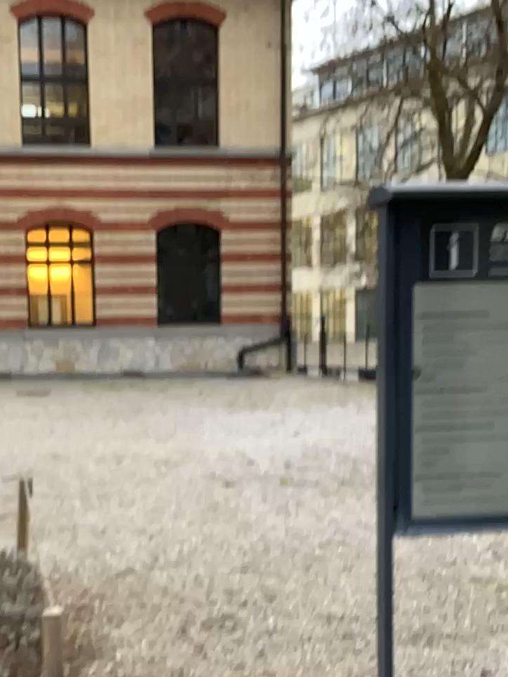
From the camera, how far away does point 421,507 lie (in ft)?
12.4

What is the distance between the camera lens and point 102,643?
4.81m

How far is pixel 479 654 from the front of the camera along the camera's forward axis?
4.82 meters

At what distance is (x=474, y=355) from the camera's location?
12.7 feet

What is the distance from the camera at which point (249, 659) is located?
4.71m
